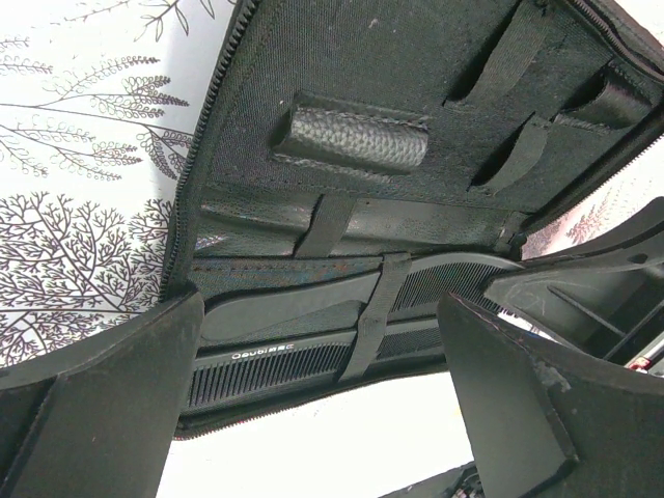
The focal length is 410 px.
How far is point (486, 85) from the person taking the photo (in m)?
0.13

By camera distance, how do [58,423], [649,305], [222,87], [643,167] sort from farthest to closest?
[643,167] > [649,305] > [222,87] > [58,423]

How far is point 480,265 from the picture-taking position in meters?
0.23

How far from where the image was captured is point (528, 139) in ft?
0.55

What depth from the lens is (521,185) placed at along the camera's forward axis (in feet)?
0.67

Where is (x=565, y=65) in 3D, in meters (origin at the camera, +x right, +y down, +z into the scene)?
(0.088, -0.068, 0.147)

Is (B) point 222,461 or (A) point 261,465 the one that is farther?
(A) point 261,465

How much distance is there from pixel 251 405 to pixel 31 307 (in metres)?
0.10

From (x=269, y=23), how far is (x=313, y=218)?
0.07 metres

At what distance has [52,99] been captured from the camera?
0.336ft

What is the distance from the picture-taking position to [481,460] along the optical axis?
0.365ft

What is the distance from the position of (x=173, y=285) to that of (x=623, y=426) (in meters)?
0.12

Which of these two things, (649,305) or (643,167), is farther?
(643,167)

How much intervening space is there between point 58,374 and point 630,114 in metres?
0.23

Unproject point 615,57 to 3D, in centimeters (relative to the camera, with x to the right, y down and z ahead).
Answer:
(11.1, -7.4, 15.2)

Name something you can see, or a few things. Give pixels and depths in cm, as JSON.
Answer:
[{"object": "straps", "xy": [374, 311], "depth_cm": 20.7}]

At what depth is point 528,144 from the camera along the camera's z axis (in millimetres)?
170

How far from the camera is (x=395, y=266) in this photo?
19.7cm
